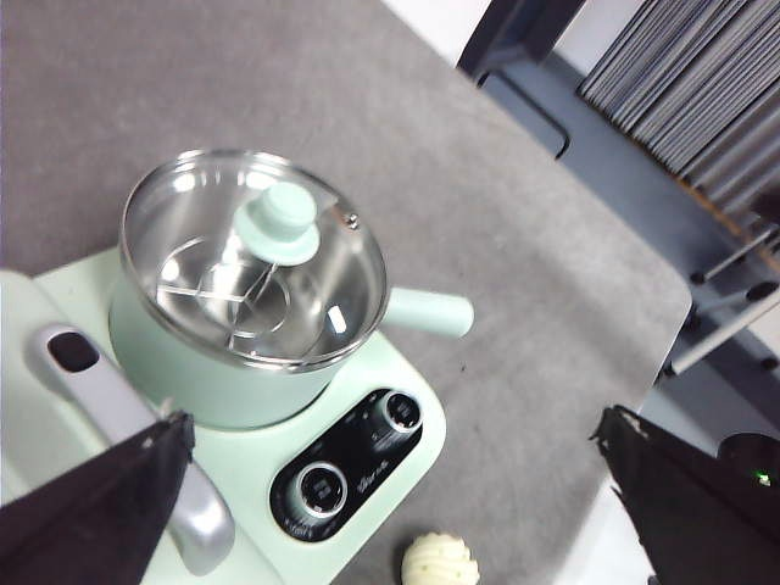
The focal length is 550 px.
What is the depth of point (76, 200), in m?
0.458
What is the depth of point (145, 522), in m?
0.104
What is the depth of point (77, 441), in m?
0.276
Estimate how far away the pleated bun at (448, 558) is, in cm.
40.5
